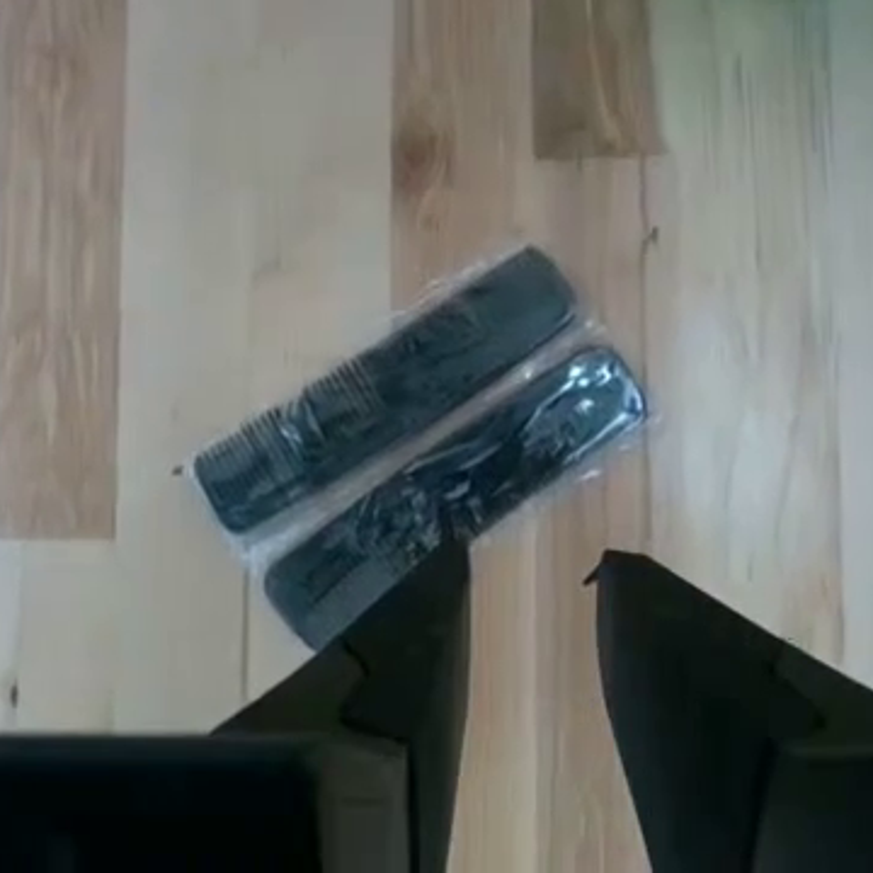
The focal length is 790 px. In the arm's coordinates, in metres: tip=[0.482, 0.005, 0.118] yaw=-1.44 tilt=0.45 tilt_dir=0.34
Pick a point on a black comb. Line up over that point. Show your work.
Black comb: at (386, 396)
Where the gripper would land: (538, 537)
Gap right in the picture ≈ -0.046 m
Gap up in the picture ≈ 0.041 m
Picture right, in the arm's axes = (cos(yaw), sin(yaw)) = (cos(-1.44), sin(-1.44)) = (0.130, -0.991)
Picture up, in the arm's axes = (-sin(yaw), cos(yaw)) = (0.991, 0.130)
Move = gap right × picture right + gap up × picture up = -0.046 × (0.130, -0.991) + 0.041 × (0.991, 0.130) = (0.035, 0.051) m
Goal = tip + move = (0.482, 0.005) + (0.035, 0.051) = (0.517, 0.056) m
Length of the move = √(0.035² + 0.051²) = 0.062 m
Lined up before moving (within 0.02 m)? 0.062 ≥ 0.02, so no
